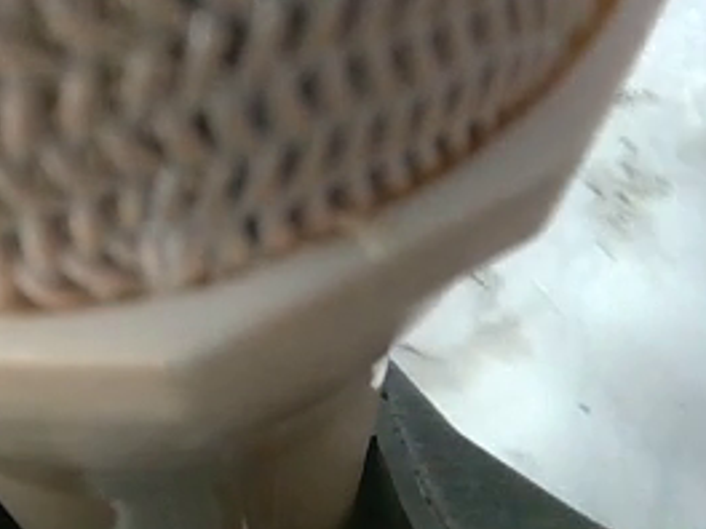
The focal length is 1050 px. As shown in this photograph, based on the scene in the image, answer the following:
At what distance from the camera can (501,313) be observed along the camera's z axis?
22.7 cm

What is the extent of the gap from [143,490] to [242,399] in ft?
0.067

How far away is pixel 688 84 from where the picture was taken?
0.615 ft

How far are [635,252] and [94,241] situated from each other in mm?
161

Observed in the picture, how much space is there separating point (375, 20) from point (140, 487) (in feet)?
0.145

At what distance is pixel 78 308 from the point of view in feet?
0.193

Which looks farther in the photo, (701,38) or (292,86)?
(701,38)

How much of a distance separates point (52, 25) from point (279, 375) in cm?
2.8

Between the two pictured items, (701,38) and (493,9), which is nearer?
(493,9)

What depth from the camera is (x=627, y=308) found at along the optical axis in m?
0.207

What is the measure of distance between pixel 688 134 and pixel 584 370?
0.174 feet

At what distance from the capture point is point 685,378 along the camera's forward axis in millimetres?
202

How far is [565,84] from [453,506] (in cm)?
3.7

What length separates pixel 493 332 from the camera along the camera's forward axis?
0.230 metres

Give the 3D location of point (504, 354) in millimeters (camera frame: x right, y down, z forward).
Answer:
(32, 19, 230)

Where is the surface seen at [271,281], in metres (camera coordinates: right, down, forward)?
(-0.005, 0.001, 0.061)

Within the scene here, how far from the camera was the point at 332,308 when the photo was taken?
0.063 m

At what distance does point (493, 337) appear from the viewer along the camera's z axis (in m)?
0.230

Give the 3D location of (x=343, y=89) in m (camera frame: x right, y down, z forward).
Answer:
(-0.001, -0.009, 0.055)

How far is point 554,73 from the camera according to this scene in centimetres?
6.6
